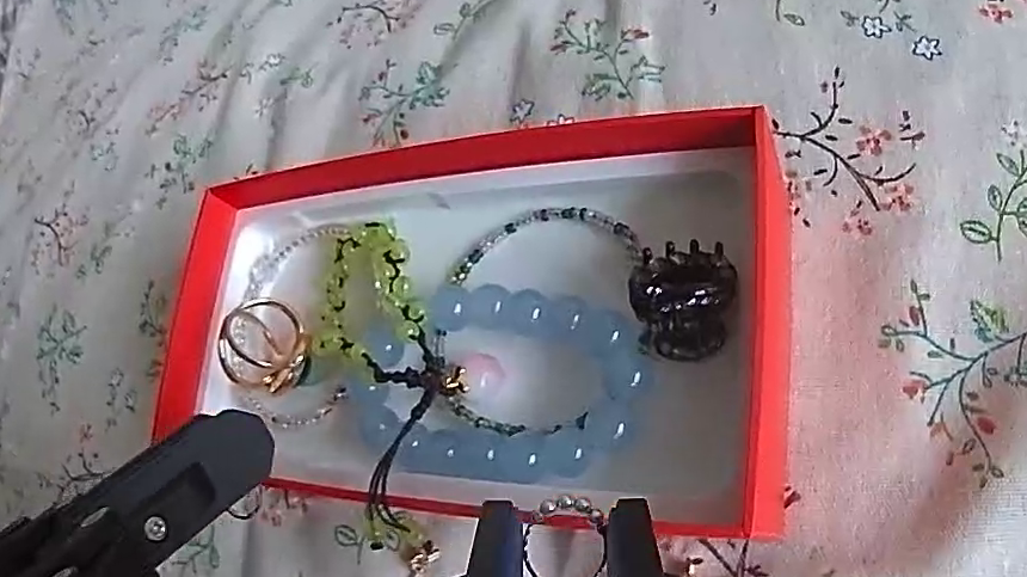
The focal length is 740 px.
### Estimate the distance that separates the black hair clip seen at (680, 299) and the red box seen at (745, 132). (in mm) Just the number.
42

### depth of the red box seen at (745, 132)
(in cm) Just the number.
16.0

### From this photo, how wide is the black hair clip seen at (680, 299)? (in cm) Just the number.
2.3

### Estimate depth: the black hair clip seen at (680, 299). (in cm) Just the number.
15.7

